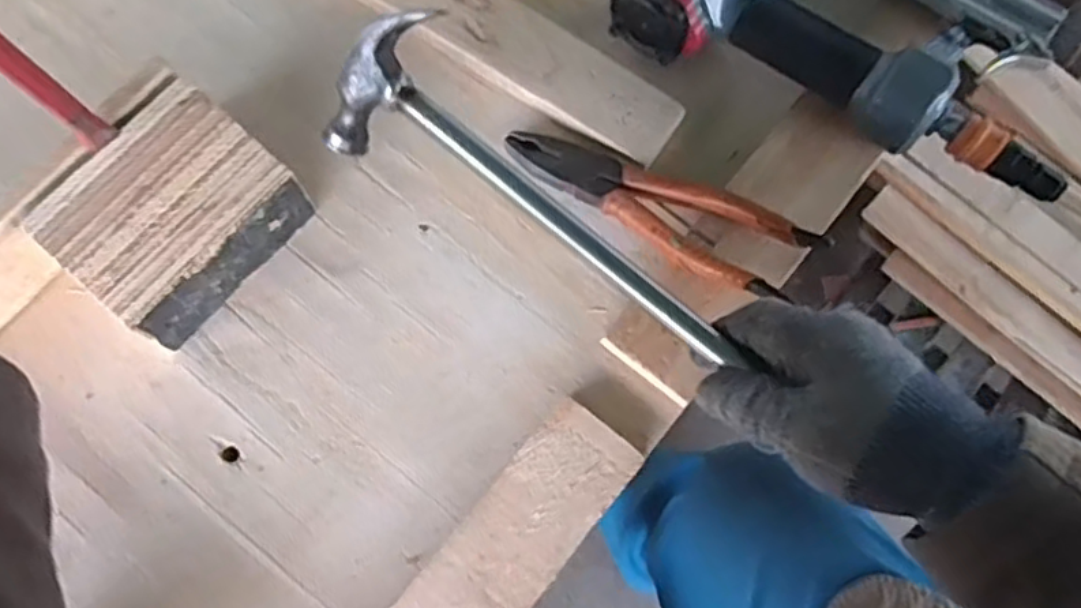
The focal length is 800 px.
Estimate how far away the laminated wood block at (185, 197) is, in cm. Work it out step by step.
Edges: (247, 131), (88, 292)
Actual span across the view ≈ 12.7 cm
Apparent span = √((247 - 88)² + (292 - 131)²) = 226 px
Distance = focal length × actual span / apparent span = 800 × 12.7 / 226 = 45.0 cm
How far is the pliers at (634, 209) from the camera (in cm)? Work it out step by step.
Edges: (507, 135), (822, 243)
Actual span across the view ≈ 19.4 cm
Apparent span = √((822 - 507)² + (243 - 135)²) = 333 px
Distance = focal length × actual span / apparent span = 800 × 19.4 / 333 = 46.6 cm
